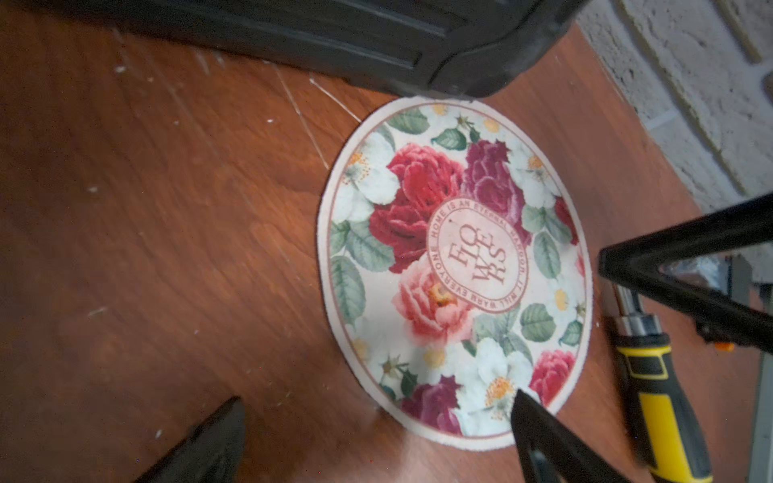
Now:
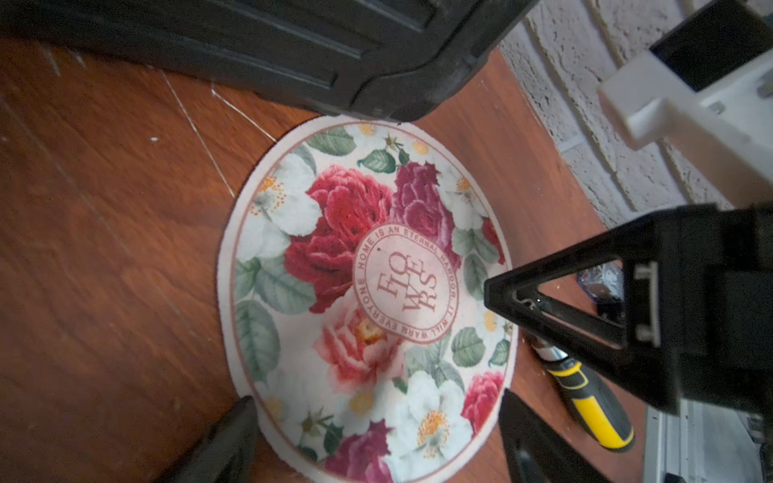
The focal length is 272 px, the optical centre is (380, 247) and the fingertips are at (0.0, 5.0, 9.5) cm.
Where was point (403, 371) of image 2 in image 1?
[472, 335]
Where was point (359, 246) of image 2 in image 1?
[432, 216]
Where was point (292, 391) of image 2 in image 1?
[375, 336]
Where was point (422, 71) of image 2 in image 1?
[502, 43]
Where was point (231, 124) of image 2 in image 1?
[325, 108]
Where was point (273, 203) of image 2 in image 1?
[359, 175]
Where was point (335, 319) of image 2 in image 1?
[411, 280]
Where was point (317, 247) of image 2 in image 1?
[396, 215]
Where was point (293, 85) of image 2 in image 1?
[379, 68]
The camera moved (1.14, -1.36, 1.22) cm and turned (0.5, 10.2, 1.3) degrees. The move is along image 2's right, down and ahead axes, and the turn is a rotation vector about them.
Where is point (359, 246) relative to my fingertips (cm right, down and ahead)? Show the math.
In image 1: (432, 216)
Lens distortion: small, but non-square pixels can throw off triangulation
Depth by eye ≈ 13.6 cm
Right of the camera = (x − centre x) × depth ÷ focal length = (359 − 380) × 13.6 ÷ 272 = -1.0 cm
Down from the camera = (y − centre y) × depth ÷ focal length = (246 − 247) × 13.6 ÷ 272 = 0.0 cm
From the fingertips = (right, down, depth) − fingertips = (-1.0, 0.0, 13.6) − (0.0, 5.0, 9.5) = (-1.0, -5.0, 4.1) cm
Between the fingers? no
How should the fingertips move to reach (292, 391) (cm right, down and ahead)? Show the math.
In image 1: (375, 336)
Lens distortion: small
With the camera's turn undone = (375, 336) rotated by (-0.5, -10.2, -1.3) degrees = (328, 341)
Parallax in y = 341 − 391 = -50 px
Pixels from centre = 341 − 247 = 94 px
Depth = (focal length × move down − pixels from centre × move ahead) ÷ parallax = (272 × (-1.36) − 94 × 1.22) ÷ (-50) = (-369.92 − 114.68) ÷ (-50) = -484.6 ÷ (-50) = 9.7 cm
Right of the camera ≈ -3.2 cm
Down from the camera ≈ 4.8 cm
From the fingertips = (right, down, depth) − fingertips = (-3.2, 4.8, 9.7) − (0.0, 5.0, 9.5) = (-3.2, -0.2, 0.2) cm
Between the fingers? maybe
